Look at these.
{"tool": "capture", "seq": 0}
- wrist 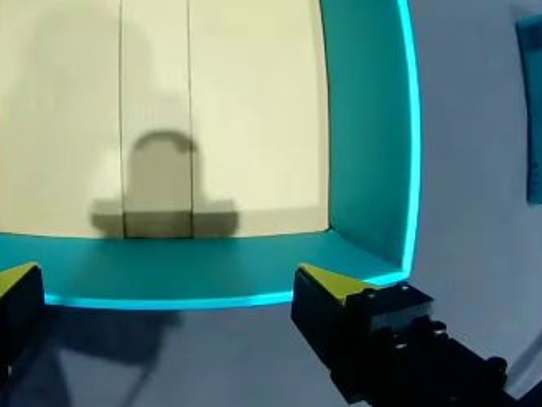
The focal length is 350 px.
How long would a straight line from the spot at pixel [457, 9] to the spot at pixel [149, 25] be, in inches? Around 16.6 in, point to point.
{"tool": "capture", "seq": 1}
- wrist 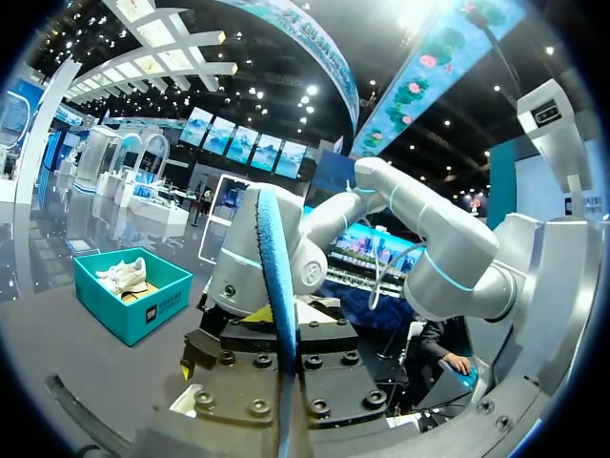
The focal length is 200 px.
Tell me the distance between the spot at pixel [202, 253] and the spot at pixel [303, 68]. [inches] About 189.7 in apart.
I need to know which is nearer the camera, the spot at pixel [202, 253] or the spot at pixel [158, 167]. It's the spot at pixel [202, 253].
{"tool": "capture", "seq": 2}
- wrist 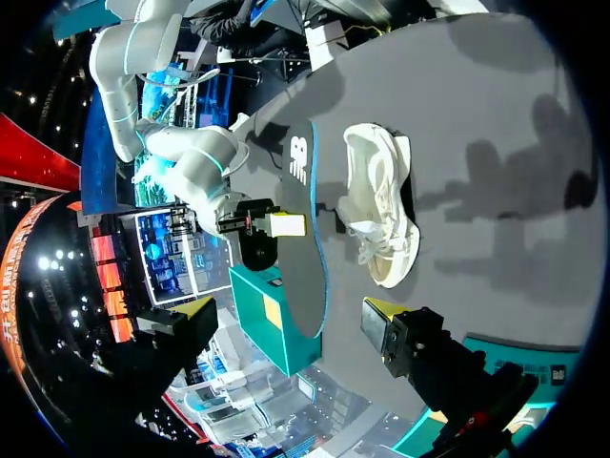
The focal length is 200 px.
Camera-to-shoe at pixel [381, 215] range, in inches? That's 10.5 in.
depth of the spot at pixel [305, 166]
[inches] It's 8.0 in away.
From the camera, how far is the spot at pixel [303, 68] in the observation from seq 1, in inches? Roughly 139.6 in from the viewpoint.
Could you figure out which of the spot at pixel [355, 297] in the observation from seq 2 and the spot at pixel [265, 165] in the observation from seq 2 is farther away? It's the spot at pixel [265, 165] in the observation from seq 2.
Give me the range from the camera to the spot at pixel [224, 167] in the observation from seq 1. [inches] About 241.0 in from the camera.
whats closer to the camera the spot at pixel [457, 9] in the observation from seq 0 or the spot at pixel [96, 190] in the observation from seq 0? It's the spot at pixel [96, 190] in the observation from seq 0.
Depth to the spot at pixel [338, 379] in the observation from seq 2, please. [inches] It's about 21.2 in away.
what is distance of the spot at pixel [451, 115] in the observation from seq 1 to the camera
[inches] It's 116.4 in away.
